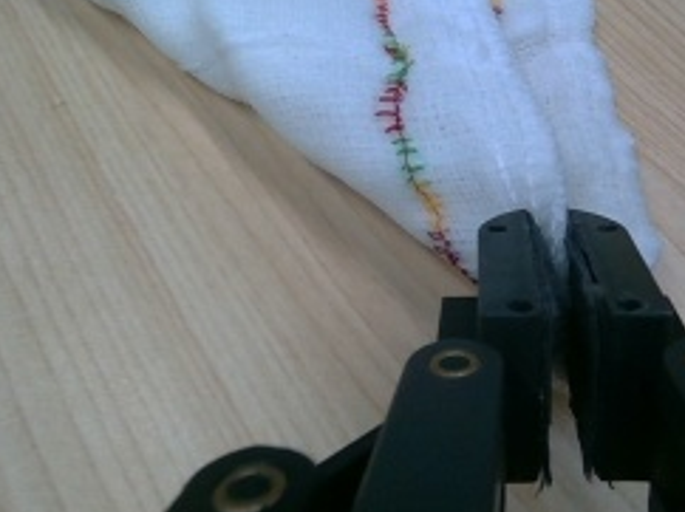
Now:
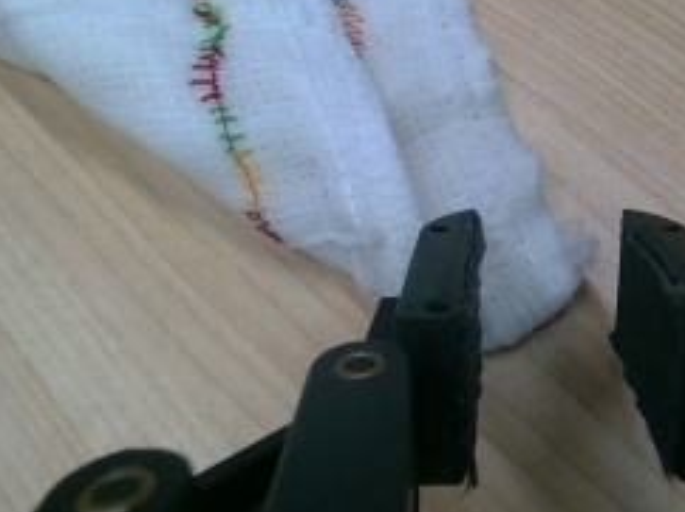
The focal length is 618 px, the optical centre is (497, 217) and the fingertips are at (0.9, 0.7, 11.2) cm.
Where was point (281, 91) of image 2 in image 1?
[457, 125]
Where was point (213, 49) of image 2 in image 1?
[398, 83]
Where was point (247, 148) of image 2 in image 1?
[426, 179]
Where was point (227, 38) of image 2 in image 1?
[411, 73]
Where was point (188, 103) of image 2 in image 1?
[374, 133]
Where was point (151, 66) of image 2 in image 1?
[343, 97]
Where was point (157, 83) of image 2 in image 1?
[347, 113]
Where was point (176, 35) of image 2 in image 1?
[367, 68]
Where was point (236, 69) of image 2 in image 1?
[417, 102]
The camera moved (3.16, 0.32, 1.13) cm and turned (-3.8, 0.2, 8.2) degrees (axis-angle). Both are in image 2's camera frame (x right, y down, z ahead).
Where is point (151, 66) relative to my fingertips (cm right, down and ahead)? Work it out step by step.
In image 1: (343, 97)
Lens distortion: small
Without the rotation = (343, 97) rotated by (3.8, -0.2, -8.2) degrees = (320, 78)
Shift in x = 320 - 151 = 169 px
Pixels from centre = 320 - 497 = -177 px
Depth = (focal length · move right - pixels from centre · move ahead) / shift = (618 · 3.16 - (-177) · 1.13) / 169 = (1952.88 - (-200.01)) / 169 = 2152.89 / 169 = 12.7 cm
Right of the camera = (x - centre x) · depth / focal length = (151 - 497) · 12.7 / 618 = -7.1 cm
Down from the camera = (y - centre y) · depth / focal length = (66 - 217) · 12.7 / 618 = -3.1 cm
From the fingertips = (right, down, depth) - fingertips = (-7.1, -3.1, 12.7) - (0.9, 0.7, 11.2) = (-8.0, -3.8, 1.5) cm
Between the fingers? no
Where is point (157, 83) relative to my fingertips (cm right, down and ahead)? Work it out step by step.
In image 1: (347, 113)
Lens distortion: small
Without the rotation = (347, 113) rotated by (3.8, -0.2, -8.2) degrees = (326, 93)
Shift in x = 326 - 157 = 169 px
Pixels from centre = 326 - 497 = -171 px
Depth = (focal length · move right - pixels from centre · move ahead) / shift = (618 · 3.16 - (-171) · 1.13) / 169 = (1952.88 - (-193.23)) / 169 = 2146.11 / 169 = 12.7 cm
Right of the camera = (x - centre x) · depth / focal length = (157 - 497) · 12.7 / 618 = -7.0 cm
Down from the camera = (y - centre y) · depth / focal length = (83 - 217) · 12.7 / 618 = -2.8 cm
From the fingertips = (right, down, depth) - fingertips = (-7.0, -2.8, 12.7) - (0.9, 0.7, 11.2) = (-7.9, -3.5, 1.5) cm
Between the fingers? no
